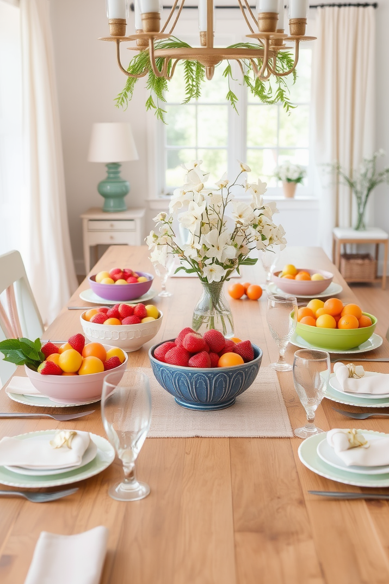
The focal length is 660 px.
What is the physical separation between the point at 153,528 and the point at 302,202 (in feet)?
16.4

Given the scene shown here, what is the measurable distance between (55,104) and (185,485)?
429 centimetres

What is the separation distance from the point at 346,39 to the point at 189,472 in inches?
197

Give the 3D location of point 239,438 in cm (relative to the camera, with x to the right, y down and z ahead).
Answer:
(10, 31, 142)

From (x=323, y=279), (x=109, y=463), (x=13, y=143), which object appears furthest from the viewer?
(x=13, y=143)

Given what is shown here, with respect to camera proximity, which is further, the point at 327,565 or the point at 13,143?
the point at 13,143

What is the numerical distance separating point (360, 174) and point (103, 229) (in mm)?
2256

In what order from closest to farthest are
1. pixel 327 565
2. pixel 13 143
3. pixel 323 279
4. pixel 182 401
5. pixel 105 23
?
1. pixel 327 565
2. pixel 182 401
3. pixel 323 279
4. pixel 13 143
5. pixel 105 23

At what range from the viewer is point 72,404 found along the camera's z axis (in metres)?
1.55

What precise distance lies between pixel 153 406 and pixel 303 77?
4809 millimetres

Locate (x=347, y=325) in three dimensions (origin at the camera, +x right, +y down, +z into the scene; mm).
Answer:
(433, 95, 1860)

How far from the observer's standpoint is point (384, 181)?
19.1ft

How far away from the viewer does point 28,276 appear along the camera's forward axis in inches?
193

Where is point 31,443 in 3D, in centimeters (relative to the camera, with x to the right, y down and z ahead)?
(-32, 30, 132)

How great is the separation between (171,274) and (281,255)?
25.5 inches

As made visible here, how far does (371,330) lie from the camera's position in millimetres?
1872

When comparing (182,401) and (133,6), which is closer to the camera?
(182,401)

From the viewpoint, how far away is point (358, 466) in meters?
1.23

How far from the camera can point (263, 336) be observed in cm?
206

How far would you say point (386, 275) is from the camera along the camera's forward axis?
581cm

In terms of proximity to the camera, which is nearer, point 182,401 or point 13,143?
point 182,401

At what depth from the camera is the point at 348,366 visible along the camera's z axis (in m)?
1.66

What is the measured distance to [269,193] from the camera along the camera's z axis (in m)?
6.02
